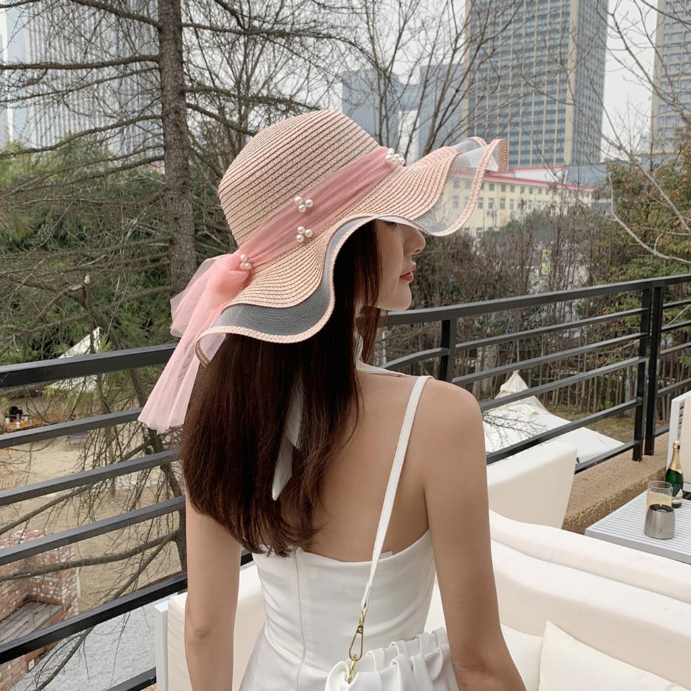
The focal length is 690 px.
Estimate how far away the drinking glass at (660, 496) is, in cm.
226.2
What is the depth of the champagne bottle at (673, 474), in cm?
259.6
